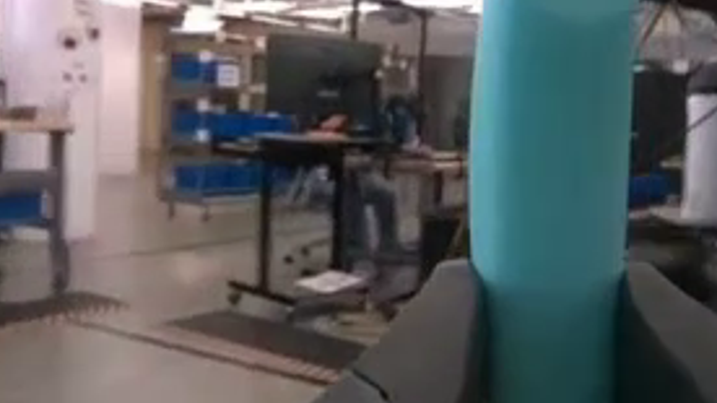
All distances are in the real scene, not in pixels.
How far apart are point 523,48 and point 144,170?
625.5cm

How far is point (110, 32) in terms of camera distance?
604.5cm

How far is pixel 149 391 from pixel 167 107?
10.146 ft

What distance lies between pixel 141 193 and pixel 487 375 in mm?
6195

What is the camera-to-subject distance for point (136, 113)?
6.15m

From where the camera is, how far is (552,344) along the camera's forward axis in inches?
3.86

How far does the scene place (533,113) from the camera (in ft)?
0.31

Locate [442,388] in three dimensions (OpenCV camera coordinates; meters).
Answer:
(0.008, 0.016, 0.074)

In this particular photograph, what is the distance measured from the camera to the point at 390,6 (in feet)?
18.92

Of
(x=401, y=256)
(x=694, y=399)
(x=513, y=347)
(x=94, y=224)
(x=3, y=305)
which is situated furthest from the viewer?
(x=94, y=224)

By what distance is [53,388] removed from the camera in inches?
137.42

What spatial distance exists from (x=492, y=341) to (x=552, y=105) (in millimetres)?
30

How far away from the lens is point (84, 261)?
5525 millimetres

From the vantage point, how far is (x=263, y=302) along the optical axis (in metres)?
4.69

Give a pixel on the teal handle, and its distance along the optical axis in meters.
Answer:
[557,198], 0.095 meters

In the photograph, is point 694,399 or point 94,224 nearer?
point 694,399

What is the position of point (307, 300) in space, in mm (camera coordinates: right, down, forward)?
(-248, 514, 4545)

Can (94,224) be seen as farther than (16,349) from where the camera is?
Yes
